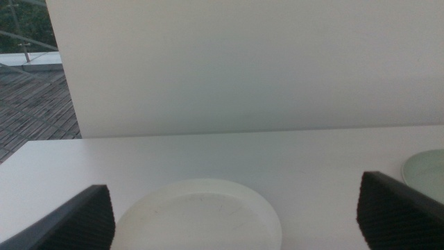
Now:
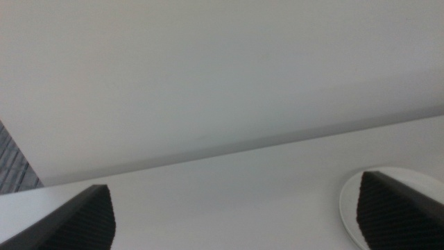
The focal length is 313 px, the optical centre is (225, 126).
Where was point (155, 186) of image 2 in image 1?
[193, 147]
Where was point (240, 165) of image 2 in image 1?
[285, 140]
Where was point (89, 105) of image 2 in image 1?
[144, 59]
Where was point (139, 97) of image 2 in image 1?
[192, 58]
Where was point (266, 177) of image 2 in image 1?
[314, 151]
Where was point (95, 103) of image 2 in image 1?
[150, 57]
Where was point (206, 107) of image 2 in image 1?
[255, 81]
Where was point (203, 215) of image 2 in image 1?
[241, 173]
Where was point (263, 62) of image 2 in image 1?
[320, 37]
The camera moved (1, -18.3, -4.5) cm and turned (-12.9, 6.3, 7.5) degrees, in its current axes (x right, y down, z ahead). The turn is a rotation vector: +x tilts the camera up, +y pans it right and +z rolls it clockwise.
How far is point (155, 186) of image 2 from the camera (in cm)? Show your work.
Same point in image 1: (193, 147)
Lens distortion: small
With the camera's turn undone = (193, 147) rotated by (12.9, -6.3, -7.5) degrees = (156, 82)
Shift in y = 82 - 186 = -104 px
Pixels from centre = 82 - 126 = -44 px
Depth = (focal length * move down - pixels from centre * move ahead) / shift = (313 * (-18.3) - (-44) * (-4.5)) / (-104) = (-5727.9 - 198) / (-104) = -5925.9 / (-104) = 57.0 cm
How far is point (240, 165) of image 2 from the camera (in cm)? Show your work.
Same point in image 1: (285, 140)
Lens distortion: small
With the camera's turn undone = (285, 140) rotated by (12.9, -6.3, -7.5) degrees = (247, 64)
Shift in y = 64 - 165 = -101 px
Pixels from centre = 64 - 126 = -62 px
Depth = (focal length * move down - pixels from centre * move ahead) / shift = (313 * (-18.3) - (-62) * (-4.5)) / (-101) = (-5727.9 - 279) / (-101) = -6006.9 / (-101) = 59.5 cm
